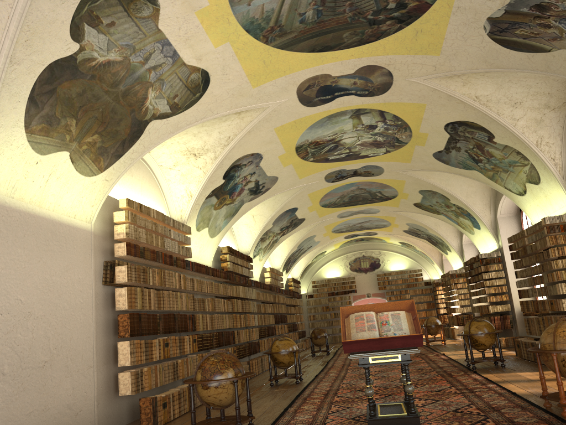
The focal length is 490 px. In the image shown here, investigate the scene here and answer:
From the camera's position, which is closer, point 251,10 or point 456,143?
point 251,10

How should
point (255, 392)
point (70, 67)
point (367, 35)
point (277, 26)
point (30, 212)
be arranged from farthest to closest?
point (255, 392) → point (367, 35) → point (277, 26) → point (30, 212) → point (70, 67)

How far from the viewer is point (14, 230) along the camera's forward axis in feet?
25.7

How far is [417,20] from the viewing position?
31.6 feet

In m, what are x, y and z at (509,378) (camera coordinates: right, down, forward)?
(5.40, 3.71, 11.67)

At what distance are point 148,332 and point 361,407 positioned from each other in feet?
15.7

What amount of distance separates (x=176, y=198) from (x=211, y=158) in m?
1.74

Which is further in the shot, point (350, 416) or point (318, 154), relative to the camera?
point (318, 154)

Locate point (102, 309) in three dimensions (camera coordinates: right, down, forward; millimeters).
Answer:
(-3785, 1817, 10278)

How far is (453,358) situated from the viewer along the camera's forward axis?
17.5m

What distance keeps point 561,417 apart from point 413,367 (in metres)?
8.37

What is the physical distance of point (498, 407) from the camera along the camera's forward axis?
8.47 meters

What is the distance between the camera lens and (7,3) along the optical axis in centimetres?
642

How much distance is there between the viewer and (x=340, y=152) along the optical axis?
56.8 feet

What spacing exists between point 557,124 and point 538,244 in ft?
10.6

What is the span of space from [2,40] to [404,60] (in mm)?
8075

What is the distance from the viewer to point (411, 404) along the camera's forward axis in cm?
768

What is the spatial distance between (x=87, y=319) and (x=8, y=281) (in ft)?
7.40

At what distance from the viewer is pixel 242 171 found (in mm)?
15458

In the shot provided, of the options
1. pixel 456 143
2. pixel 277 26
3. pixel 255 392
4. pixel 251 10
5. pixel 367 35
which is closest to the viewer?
pixel 251 10

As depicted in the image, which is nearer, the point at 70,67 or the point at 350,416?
the point at 70,67

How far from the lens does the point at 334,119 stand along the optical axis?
14402mm

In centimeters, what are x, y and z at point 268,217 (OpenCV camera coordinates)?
(-64, -20, 2152)
